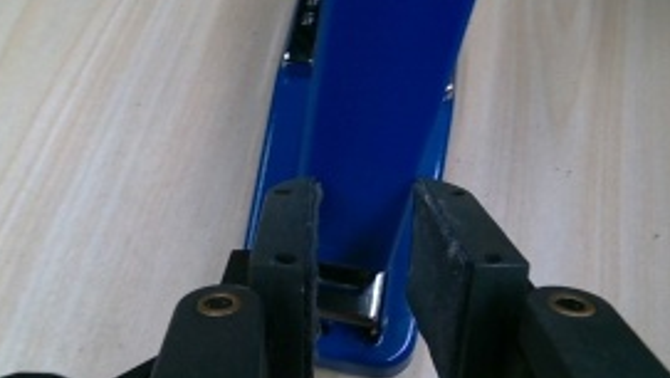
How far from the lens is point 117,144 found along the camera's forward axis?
167 millimetres

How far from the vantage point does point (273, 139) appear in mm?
161

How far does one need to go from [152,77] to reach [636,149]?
164mm

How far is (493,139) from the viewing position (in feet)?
0.586

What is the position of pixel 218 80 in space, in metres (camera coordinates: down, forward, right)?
(-0.036, 0.181, -0.039)

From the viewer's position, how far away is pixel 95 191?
15.9cm

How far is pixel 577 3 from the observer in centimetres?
21.2

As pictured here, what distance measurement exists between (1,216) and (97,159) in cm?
3.1

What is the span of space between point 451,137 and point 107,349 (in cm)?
12.1

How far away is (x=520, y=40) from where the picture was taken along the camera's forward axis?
0.657 feet

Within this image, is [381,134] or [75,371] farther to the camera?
[75,371]

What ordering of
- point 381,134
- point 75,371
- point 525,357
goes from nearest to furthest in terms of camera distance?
1. point 525,357
2. point 381,134
3. point 75,371

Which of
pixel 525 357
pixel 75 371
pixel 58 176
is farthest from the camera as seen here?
pixel 58 176

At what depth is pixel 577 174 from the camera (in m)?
0.175

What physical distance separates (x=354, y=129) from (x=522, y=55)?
128mm

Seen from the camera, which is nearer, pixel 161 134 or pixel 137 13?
pixel 161 134

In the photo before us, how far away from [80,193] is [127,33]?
63 mm

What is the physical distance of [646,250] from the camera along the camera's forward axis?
164mm

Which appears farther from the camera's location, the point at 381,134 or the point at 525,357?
the point at 381,134

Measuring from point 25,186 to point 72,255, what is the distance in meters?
0.028

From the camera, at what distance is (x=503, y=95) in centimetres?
18.8

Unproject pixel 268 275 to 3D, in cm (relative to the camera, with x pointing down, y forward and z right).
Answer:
(1.2, 7.4, -0.9)

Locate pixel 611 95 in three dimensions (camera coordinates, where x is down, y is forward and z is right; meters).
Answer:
(-0.033, 0.192, 0.097)
